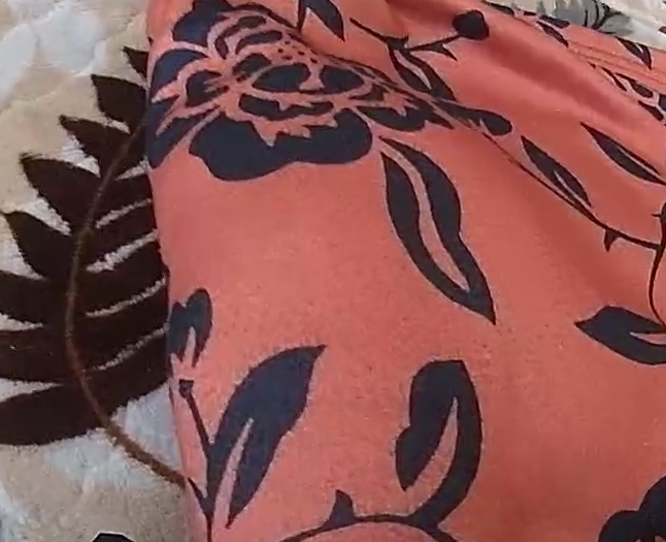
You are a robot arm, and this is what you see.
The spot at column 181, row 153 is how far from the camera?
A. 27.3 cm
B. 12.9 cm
B
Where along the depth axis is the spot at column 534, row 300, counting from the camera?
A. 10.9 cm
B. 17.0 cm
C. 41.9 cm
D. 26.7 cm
A
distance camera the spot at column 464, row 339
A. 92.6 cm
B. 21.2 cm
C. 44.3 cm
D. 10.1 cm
D
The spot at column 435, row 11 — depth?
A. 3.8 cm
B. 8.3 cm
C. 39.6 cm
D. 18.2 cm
D
